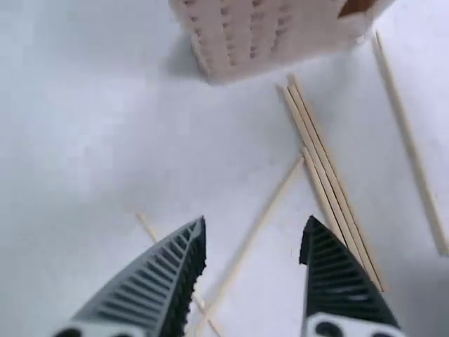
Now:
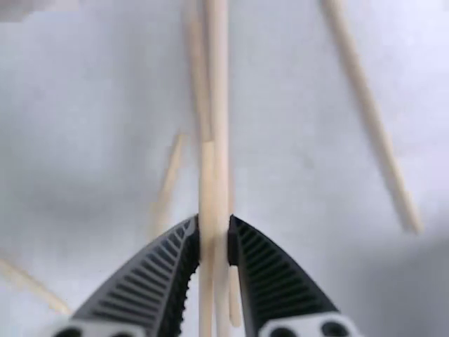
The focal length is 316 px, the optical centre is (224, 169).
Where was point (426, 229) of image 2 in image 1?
out of view
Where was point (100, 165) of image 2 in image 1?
[226, 169]
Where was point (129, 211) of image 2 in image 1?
[237, 205]
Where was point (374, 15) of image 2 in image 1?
[427, 104]
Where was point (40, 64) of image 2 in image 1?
[207, 99]
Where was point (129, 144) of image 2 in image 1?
[249, 158]
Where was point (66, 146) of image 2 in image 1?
[208, 152]
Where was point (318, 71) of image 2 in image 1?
[386, 133]
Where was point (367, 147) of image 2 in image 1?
[416, 190]
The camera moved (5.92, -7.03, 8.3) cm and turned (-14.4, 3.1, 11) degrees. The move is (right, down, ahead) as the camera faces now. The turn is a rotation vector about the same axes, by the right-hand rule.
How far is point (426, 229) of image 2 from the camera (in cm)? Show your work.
Same point in image 1: out of view, so can't triangulate
Estimated depth ≈ 21.1 cm
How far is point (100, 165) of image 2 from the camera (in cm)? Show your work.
Same point in image 1: (226, 169)
Lens distortion: small
Corrected for the turn = (226, 169) rotated by (14.4, -3.1, -11) degrees = (201, 90)
Parallax in x = 201 - 100 = 101 px
Pixels from centre = 201 - 224 = -23 px
Depth = (focal length · move right - pixels from centre · move ahead) / parallax = (316 · 5.92 - (-23) · 8.3) / 101 = (1870.72 - (-190.9)) / 101 = 2061.62 / 101 = 20.4 cm
